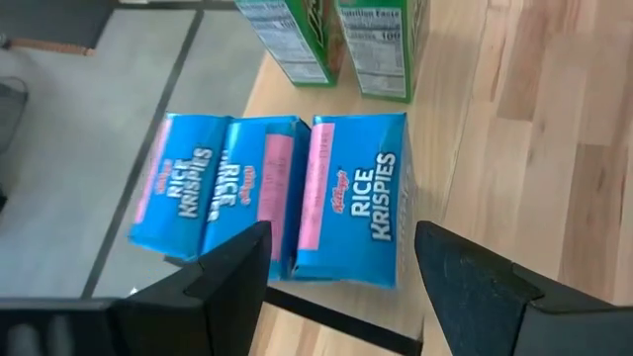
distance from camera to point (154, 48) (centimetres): 194
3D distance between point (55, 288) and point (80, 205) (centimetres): 45
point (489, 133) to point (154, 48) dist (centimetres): 210
